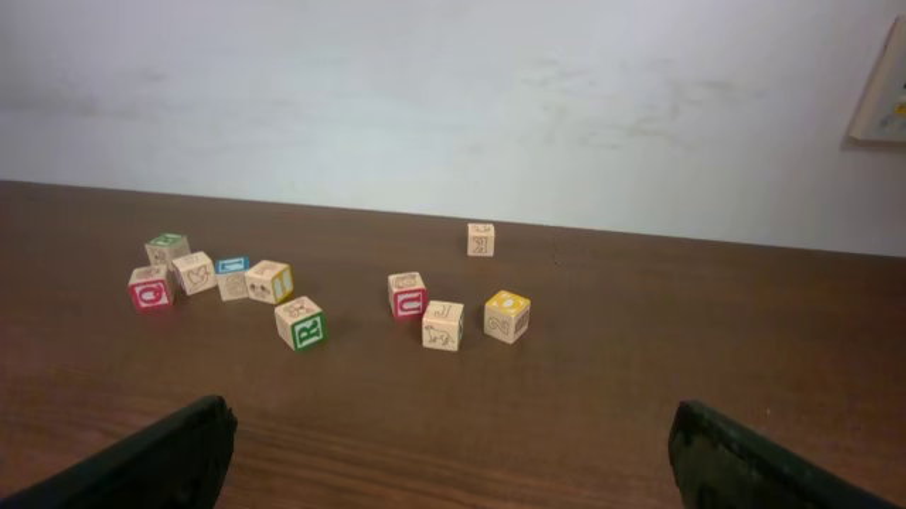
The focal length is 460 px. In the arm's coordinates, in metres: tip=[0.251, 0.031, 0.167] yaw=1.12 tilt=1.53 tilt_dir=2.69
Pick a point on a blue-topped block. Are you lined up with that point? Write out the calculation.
Blue-topped block: pixel (231, 269)
Where the gripper would land, going straight down: below the picture
Offset right in the picture ~ -0.212 m
Offset up in the picture ~ 0.315 m
Picture right, in the arm's axes = (cos(yaw), sin(yaw)) = (cos(1.12), sin(1.12)) = (0.436, 0.900)
Picture up, in the arm's axes = (-sin(yaw), cos(yaw)) = (-0.900, 0.436)
Move = offset right * picture right + offset up * picture up = -0.212 * (0.436, 0.900) + 0.315 * (-0.900, 0.436) = (-0.376, -0.053) m
New position = tip + move = (0.251, 0.031) + (-0.376, -0.053) = (-0.125, -0.022) m
Distance to move = sqrt((-0.376)**2 + (-0.053)**2) = 0.380 m
Lined up (within 0.02 m)? 0.380 >= 0.02, so no
